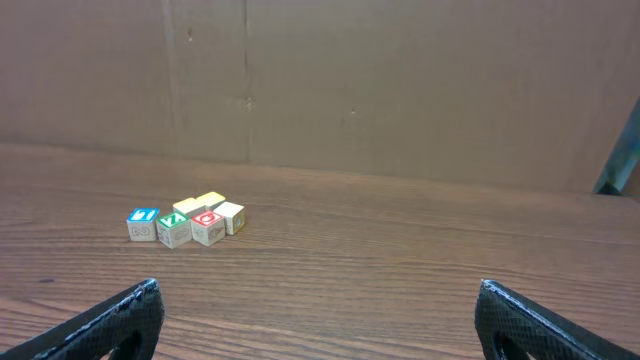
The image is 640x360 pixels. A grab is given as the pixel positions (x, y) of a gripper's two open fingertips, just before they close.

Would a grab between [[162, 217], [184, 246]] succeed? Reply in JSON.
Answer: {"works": true}

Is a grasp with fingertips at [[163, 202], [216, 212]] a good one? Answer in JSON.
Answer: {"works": false, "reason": "finger_hits_object"}

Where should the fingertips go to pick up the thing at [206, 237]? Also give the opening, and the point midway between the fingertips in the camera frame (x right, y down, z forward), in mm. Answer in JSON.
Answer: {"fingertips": [[124, 231], [186, 243]], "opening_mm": 87, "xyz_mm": [-202, 73, 401]}

